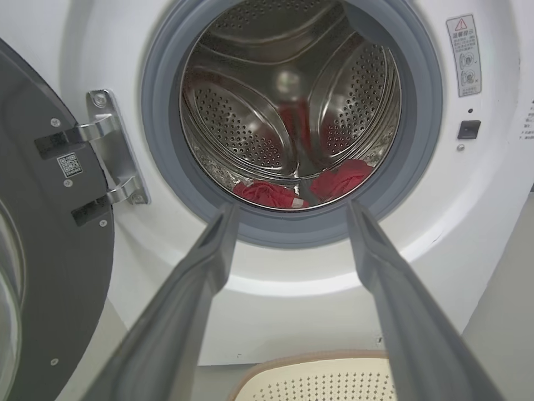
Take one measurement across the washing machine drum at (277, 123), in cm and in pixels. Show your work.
True size: about 33.9 cm
Edge pixels: (144, 123), (438, 123)
Size in the image = 438 - 144 = 294 px
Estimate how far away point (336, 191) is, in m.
0.570
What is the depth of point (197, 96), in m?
0.678
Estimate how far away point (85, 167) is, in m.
0.272
